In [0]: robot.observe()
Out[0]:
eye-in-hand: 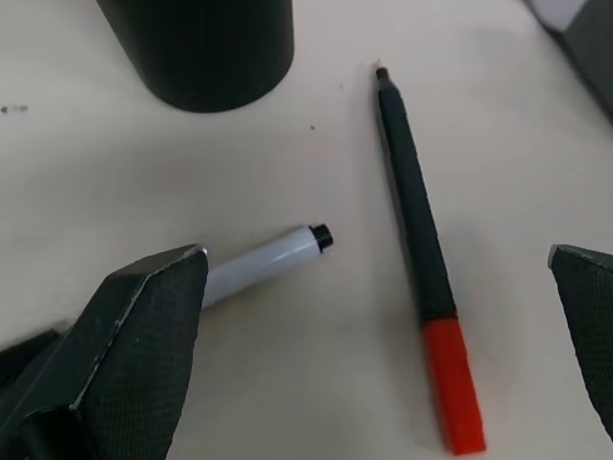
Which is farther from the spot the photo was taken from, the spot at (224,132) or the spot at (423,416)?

The spot at (224,132), it's more distant.

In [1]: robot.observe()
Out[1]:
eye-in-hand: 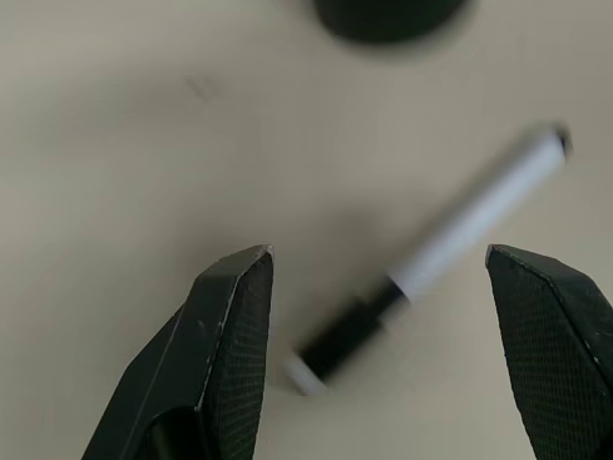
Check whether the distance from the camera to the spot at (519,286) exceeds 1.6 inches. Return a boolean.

True

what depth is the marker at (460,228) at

It's about 5.7 inches away.

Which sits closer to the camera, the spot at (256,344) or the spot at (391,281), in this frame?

I'd say the spot at (256,344).

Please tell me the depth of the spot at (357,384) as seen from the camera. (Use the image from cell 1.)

Close to 5.3 inches.

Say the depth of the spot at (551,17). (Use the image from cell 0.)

I'd estimate 7.7 inches.

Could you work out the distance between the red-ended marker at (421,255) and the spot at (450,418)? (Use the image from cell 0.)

Approximately 1.8 inches.

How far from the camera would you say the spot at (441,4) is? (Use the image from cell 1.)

Around 6.2 inches.

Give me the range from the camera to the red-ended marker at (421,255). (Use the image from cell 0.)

Looks like 5.7 inches.

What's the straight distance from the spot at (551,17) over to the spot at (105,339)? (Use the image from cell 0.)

Straight line: 8.2 inches.

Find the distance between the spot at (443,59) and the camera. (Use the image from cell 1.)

Maybe 6.5 inches.

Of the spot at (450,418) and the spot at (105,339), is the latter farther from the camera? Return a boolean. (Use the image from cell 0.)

False

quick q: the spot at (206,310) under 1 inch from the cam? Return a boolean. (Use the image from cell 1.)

False

